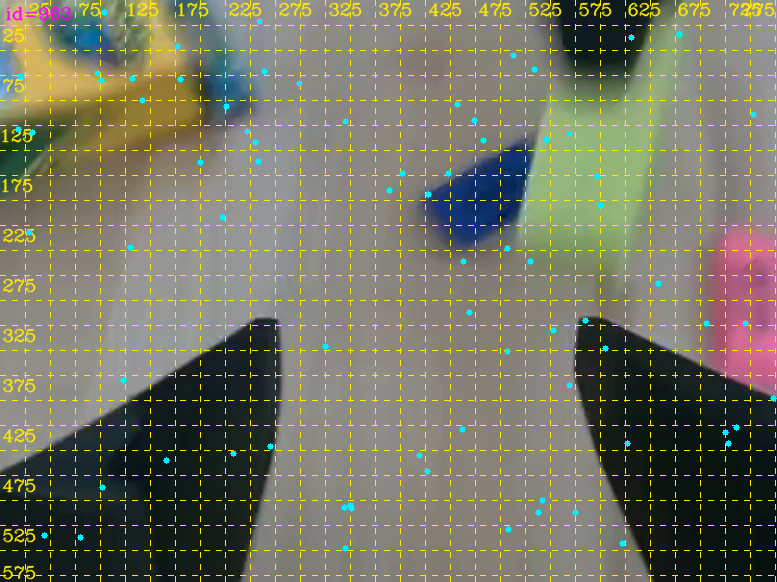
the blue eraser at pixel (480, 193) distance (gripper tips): 4.1 in.
